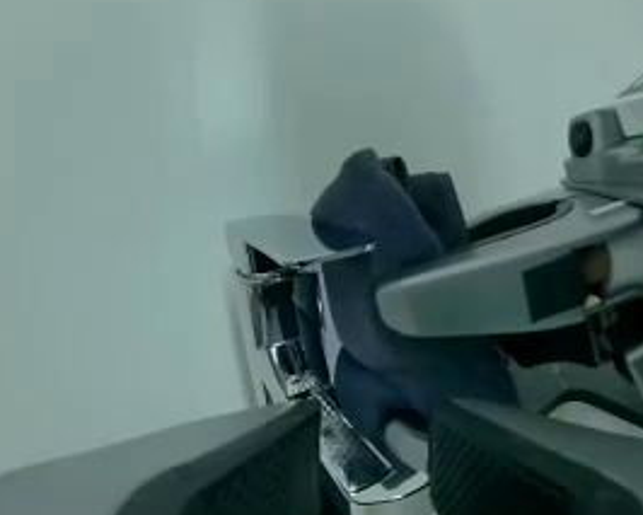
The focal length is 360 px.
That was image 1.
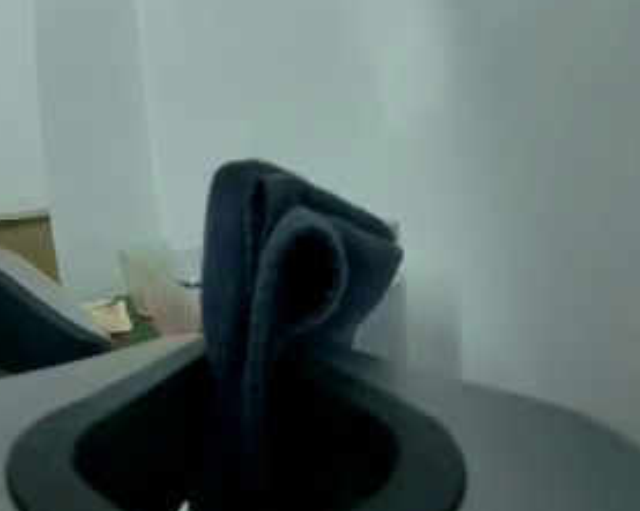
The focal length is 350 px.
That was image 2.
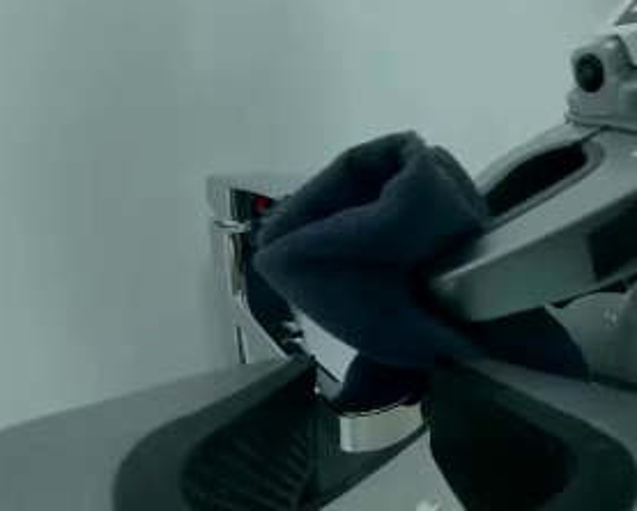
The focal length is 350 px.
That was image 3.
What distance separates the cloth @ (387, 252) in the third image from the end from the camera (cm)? Approx. 12.7 centimetres.
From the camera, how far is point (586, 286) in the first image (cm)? Approx. 10.4 centimetres.
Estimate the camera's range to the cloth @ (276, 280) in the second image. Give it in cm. Approx. 8.9 centimetres.
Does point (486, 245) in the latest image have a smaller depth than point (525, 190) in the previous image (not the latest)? Yes.
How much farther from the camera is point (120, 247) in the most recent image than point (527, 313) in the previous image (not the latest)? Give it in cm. 4.6 centimetres.
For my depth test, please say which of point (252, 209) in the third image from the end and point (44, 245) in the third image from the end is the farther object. Point (252, 209) in the third image from the end.
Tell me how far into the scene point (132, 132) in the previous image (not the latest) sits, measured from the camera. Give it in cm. Approx. 52.5 centimetres.
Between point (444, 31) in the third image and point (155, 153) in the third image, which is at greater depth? Point (444, 31) in the third image.
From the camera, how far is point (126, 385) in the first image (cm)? Approx. 22.9 centimetres.
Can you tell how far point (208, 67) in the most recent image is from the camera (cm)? Approx. 21.4 centimetres.
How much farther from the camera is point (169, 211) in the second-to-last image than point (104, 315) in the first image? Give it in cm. 32.2 centimetres.
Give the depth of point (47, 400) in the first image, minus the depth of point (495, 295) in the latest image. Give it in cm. 9.9 centimetres.
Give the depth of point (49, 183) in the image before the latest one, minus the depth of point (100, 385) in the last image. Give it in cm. 23.4 centimetres.
